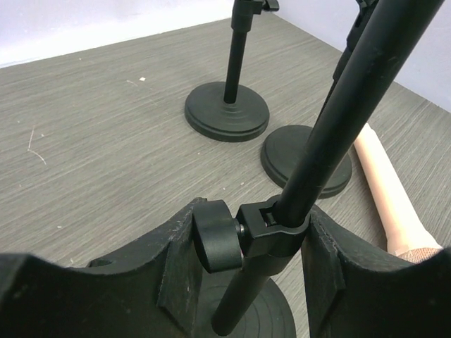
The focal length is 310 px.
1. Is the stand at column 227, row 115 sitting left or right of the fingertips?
left
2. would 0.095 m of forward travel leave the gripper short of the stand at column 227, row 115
yes
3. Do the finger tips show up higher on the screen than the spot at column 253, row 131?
no
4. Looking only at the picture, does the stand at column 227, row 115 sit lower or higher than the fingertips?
higher
